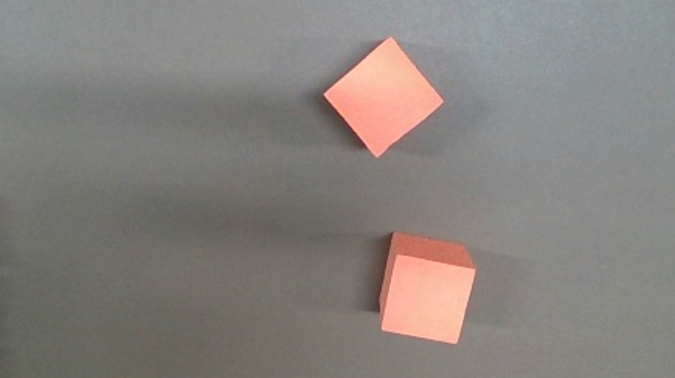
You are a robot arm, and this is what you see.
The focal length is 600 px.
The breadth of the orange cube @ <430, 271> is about 6.4 centimeters.
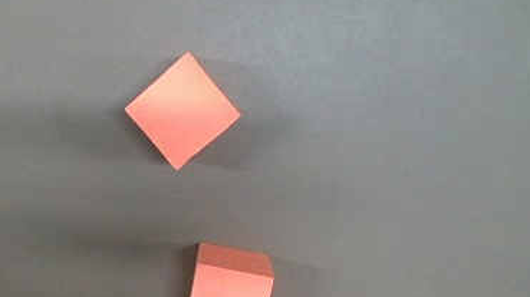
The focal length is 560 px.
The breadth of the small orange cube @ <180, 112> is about 6.1 centimeters.
